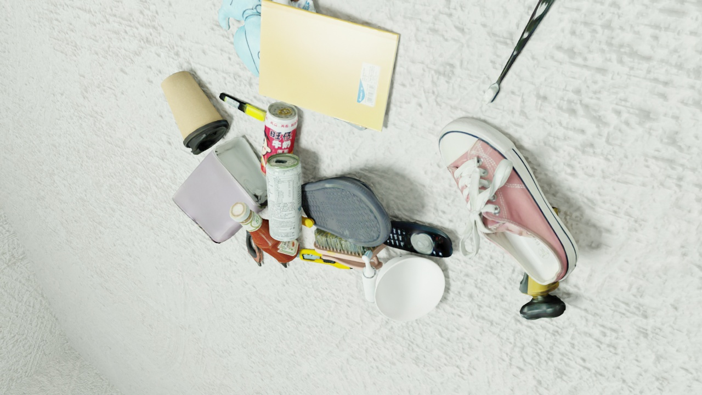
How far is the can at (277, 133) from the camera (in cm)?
86.5
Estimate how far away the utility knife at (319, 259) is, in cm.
98.7
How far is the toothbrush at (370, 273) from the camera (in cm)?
84.2
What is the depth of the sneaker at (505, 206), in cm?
61.5
